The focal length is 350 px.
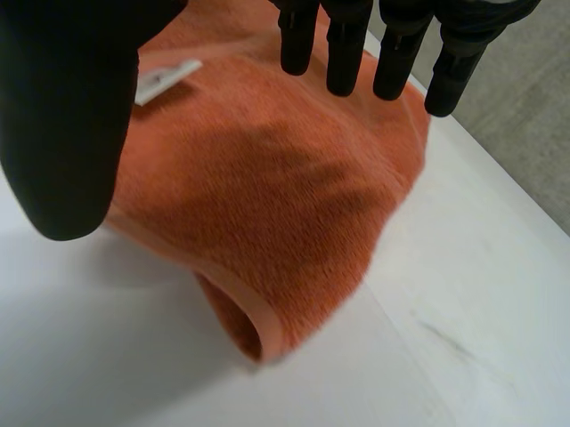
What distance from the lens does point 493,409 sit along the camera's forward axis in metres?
0.222

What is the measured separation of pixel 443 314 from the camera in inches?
9.83

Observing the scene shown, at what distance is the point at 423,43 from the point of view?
69.8cm

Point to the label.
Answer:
[165,79]

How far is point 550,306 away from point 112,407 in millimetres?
370

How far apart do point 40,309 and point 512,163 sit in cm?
69.3

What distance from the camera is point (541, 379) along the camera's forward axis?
0.249 metres

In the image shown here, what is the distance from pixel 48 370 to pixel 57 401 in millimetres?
13

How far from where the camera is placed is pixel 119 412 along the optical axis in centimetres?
14.8

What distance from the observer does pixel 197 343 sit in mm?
175

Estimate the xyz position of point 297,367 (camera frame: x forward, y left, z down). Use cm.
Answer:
(18.6, -0.8, 8.4)

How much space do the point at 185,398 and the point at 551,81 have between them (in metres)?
0.688

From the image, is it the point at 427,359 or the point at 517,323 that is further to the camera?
the point at 517,323

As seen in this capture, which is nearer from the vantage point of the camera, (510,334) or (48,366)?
(48,366)

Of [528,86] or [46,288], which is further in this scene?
[528,86]

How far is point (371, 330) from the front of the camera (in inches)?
8.50

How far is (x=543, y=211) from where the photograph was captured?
1.867ft

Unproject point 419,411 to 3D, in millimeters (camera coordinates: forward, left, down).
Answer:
(200, -79, 116)

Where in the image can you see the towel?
(268, 197)
